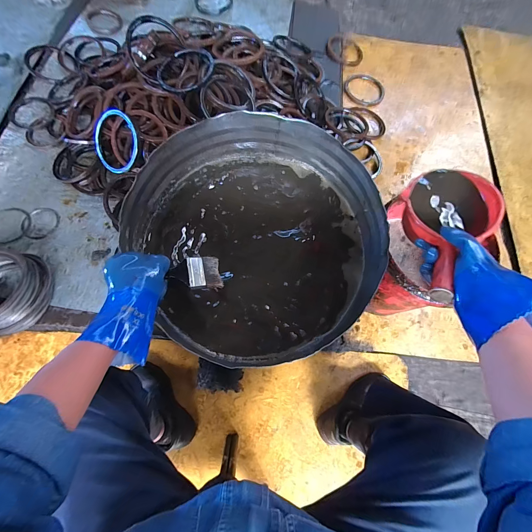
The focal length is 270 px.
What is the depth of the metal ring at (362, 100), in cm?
132.1
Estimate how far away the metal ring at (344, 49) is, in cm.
137.3
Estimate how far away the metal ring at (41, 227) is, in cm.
102.3
